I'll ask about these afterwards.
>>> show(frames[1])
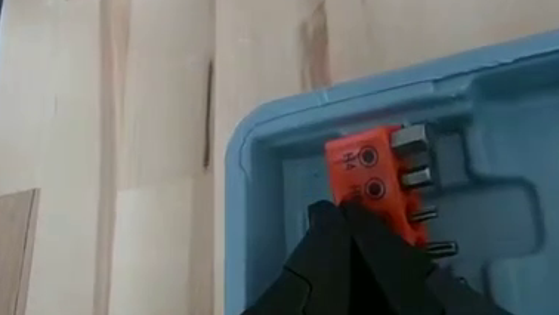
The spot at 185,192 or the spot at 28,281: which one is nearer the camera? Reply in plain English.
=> Depth-wise, of the spot at 185,192 and the spot at 28,281, the nearer is the spot at 185,192.
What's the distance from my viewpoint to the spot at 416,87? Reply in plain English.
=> The camera sees the spot at 416,87 at a depth of 101 millimeters.
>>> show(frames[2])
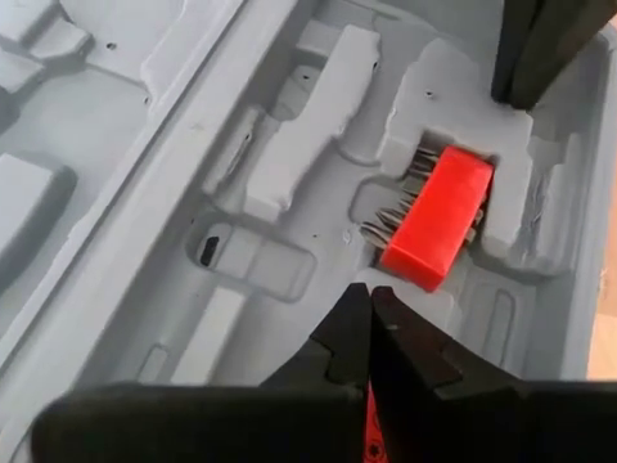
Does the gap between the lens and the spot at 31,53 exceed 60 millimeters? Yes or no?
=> yes
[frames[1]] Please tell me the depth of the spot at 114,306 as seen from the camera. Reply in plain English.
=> The spot at 114,306 sits 129 millimeters from the camera.
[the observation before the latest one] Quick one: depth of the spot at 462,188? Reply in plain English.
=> The spot at 462,188 sits 104 millimeters from the camera.
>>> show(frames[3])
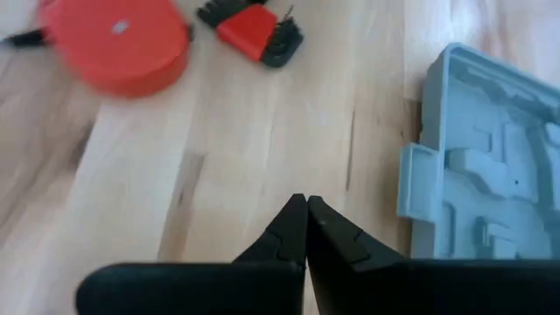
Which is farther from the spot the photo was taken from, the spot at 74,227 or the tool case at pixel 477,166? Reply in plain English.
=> Between the tool case at pixel 477,166 and the spot at 74,227, the one that lies farther from the camera is the tool case at pixel 477,166.
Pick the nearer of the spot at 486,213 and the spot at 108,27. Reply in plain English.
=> Depth-wise, of the spot at 486,213 and the spot at 108,27, the nearer is the spot at 108,27.
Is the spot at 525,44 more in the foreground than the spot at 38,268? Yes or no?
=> no
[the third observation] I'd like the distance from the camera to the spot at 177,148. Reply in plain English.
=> Seen from the camera, the spot at 177,148 lies at a depth of 146 millimeters.
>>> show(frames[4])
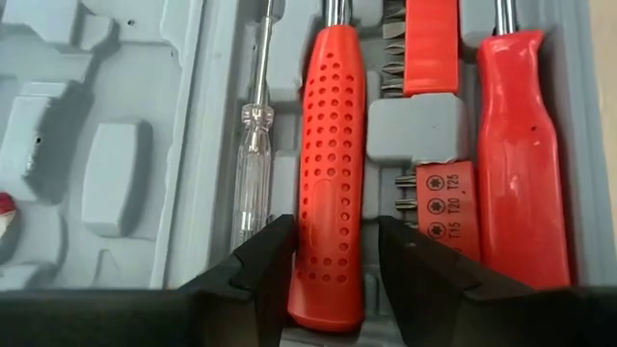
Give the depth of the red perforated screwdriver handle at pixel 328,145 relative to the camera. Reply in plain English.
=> The camera is separated from the red perforated screwdriver handle at pixel 328,145 by 103 millimeters.
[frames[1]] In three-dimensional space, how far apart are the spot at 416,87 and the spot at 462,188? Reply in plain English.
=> distance from the spot at 416,87 to the spot at 462,188 is roughly 24 millimeters
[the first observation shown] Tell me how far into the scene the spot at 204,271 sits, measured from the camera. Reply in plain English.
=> Looking through the camera, the spot at 204,271 is about 118 millimeters away.
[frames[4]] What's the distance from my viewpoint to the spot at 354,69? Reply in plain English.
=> The spot at 354,69 appears at a camera distance of 109 millimeters.
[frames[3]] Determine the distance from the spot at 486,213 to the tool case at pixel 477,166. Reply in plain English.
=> As the crow flies, the spot at 486,213 to the tool case at pixel 477,166 is 31 millimeters.
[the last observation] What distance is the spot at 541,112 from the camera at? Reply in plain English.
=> The spot at 541,112 has a depth from the camera of 89 millimeters.
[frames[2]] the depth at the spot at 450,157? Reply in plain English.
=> From the look of it, the spot at 450,157 is 123 millimeters from the camera.
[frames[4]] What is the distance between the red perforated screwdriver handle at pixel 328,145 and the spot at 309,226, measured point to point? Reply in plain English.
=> The actual distance between the red perforated screwdriver handle at pixel 328,145 and the spot at 309,226 is close to 27 millimeters.
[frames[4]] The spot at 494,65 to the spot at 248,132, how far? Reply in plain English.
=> The estimated distance from the spot at 248,132 to the spot at 494,65 is 83 millimeters.
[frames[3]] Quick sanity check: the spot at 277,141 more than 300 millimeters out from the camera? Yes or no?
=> no
